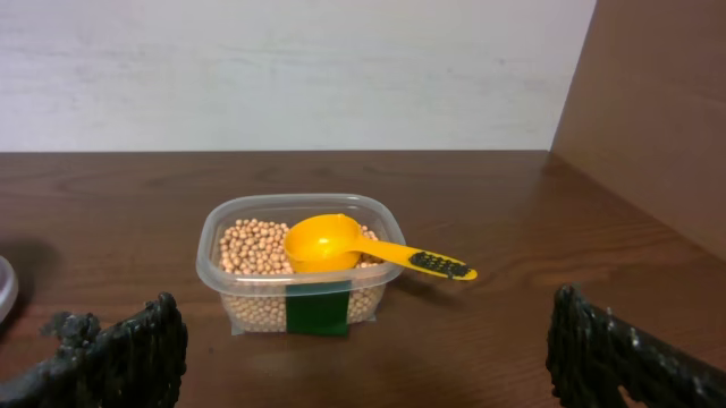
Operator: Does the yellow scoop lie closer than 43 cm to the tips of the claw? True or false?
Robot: True
